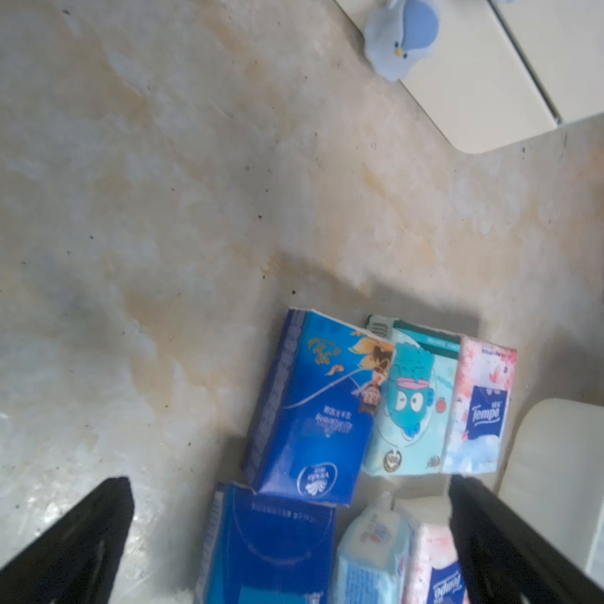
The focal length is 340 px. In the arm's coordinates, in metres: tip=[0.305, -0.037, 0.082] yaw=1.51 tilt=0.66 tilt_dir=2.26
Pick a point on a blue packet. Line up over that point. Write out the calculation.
Blue packet: pixel (330, 367)
Going straight down, the gripper lands at: (223, 415)
Error right in the picture ≈ 0.038 m
Error up in the picture ≈ 0.023 m
Picture right, in the arm's axes = (cos(yaw), sin(yaw)) = (cos(1.51), sin(1.51)) = (0.061, 0.998)
Picture up, in the arm's axes = (-sin(yaw), cos(yaw)) = (-0.998, 0.061)
Move = error right * picture right + error up * picture up = 0.038 * (0.061, 0.998) + 0.023 * (-0.998, 0.061) = (-0.021, 0.039) m
New position = tip + move = (0.305, -0.037) + (-0.021, 0.039) = (0.284, 0.002) m
Length of the move = sqrt((-0.021)^2 + 0.039^2) = 0.044 m
Already lined up (within 0.02 m)? 0.044 >= 0.02, so no
